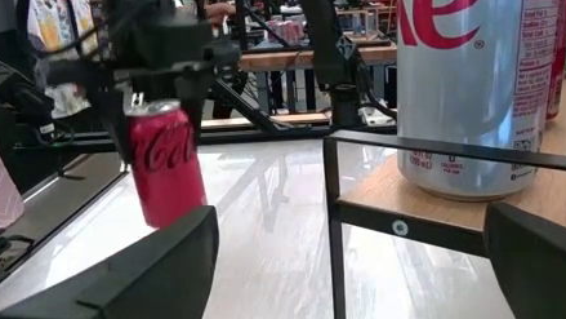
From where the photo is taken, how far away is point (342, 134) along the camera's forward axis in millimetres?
189

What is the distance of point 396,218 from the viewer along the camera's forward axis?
7.28 inches

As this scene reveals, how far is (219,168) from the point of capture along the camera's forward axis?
0.708 metres

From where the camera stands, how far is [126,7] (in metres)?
0.338

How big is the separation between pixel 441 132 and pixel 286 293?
10.35 inches

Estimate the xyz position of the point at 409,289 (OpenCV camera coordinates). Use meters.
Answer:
(0.114, 0.117, 0.366)

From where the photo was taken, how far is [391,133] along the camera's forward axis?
75.2 centimetres

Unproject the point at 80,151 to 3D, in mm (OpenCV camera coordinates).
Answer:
(-410, -16, 882)

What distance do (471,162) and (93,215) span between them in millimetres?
549

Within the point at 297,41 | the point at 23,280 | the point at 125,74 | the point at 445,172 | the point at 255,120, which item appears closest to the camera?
the point at 445,172

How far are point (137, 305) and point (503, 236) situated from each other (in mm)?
79

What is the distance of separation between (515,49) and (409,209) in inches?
3.11

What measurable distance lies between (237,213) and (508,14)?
0.444 meters

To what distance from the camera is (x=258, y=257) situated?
0.446m

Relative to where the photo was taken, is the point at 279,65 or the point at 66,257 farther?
the point at 279,65

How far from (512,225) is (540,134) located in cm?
10.6

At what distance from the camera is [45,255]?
500mm

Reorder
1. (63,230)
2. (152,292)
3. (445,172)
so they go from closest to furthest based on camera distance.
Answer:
(152,292) → (445,172) → (63,230)

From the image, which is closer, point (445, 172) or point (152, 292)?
point (152, 292)

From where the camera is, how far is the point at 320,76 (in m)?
0.728

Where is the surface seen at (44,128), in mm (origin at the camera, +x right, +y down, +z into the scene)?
(-493, -64, 904)

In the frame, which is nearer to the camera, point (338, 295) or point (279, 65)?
point (338, 295)

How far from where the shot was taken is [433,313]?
0.335 metres
